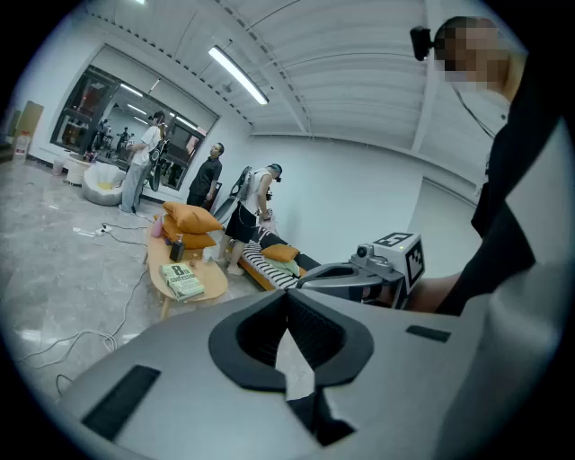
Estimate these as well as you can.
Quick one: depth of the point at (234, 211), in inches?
64.9 in.
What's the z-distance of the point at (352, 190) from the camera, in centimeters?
191.2 cm.
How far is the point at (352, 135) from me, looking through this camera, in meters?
1.920 m.
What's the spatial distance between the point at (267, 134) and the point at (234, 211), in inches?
100.4 in.
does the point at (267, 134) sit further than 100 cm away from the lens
Yes.
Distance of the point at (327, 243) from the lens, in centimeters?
194.6 cm.
